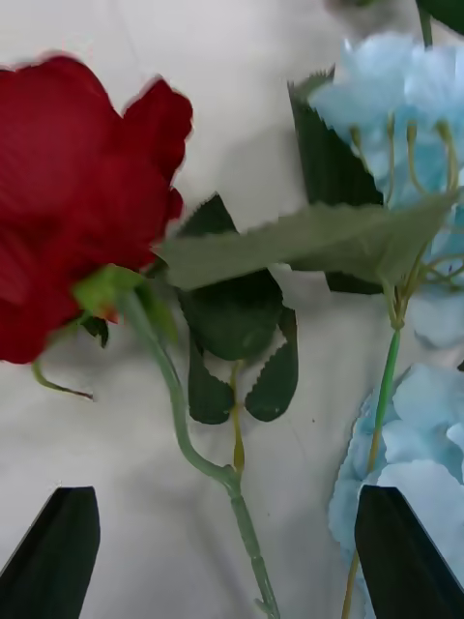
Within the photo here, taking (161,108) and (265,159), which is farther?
(265,159)

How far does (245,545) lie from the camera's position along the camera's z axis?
0.552 feet

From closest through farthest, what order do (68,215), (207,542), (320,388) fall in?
(68,215)
(207,542)
(320,388)

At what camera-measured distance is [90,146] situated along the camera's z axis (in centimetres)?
8.8

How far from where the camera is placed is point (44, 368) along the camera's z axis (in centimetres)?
14.2

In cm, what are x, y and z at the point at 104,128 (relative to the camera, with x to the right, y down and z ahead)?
(-3.1, -4.4, 9.2)

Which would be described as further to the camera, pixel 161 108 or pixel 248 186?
pixel 248 186

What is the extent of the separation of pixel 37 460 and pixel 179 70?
0.173 meters

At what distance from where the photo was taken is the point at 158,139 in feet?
0.336

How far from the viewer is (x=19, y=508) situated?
13.6cm

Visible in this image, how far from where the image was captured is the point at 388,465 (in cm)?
15.2

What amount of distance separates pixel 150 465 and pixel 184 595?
57 mm

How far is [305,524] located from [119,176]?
0.174 metres

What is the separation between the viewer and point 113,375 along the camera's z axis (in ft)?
0.496

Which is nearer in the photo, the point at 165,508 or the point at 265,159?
the point at 165,508

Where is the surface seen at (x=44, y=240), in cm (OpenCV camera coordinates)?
(-4.2, -1.6, 8.6)

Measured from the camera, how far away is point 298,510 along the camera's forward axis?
18.0 cm

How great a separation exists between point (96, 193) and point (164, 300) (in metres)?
0.076

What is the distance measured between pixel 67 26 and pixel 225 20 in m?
0.073

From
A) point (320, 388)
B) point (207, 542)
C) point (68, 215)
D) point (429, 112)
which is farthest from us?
point (320, 388)

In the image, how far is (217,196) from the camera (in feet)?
0.562

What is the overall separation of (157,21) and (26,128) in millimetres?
121

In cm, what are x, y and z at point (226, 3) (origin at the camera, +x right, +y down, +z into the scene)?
(-0.2, -14.7, 18.0)
